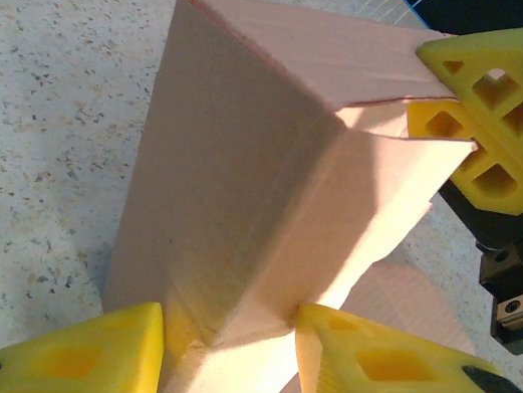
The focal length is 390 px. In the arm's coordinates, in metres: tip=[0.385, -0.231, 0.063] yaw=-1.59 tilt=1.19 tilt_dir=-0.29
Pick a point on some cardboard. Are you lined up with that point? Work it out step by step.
Cardboard: at (269, 193)
Spot straight below the gripper: (229, 324)
Offset right in the image ≈ -0.017 m, after correcting for the viewing angle (in raw pixels, the point is right of the landing spot)
Offset up in the image ≈ 0.010 m
Image right, in the arm's axes = (cos(yaw), sin(yaw)) = (cos(-1.59), sin(-1.59)) = (-0.019, -1.000)
Image up, in the arm's axes = (-sin(yaw), cos(yaw)) = (1.000, -0.019)
Move = offset right × image right + offset up × image up = -0.017 × (-0.019, -1.000) + 0.010 × (1.000, -0.019) = (0.010, 0.017) m
New position = tip + move = (0.385, -0.231) + (0.010, 0.017) = (0.395, -0.214) m
Length of the move = √(0.010² + 0.017²) = 0.01972 m
Lined up (within 0.02 m)? 0.01972 < 0.02, so yes
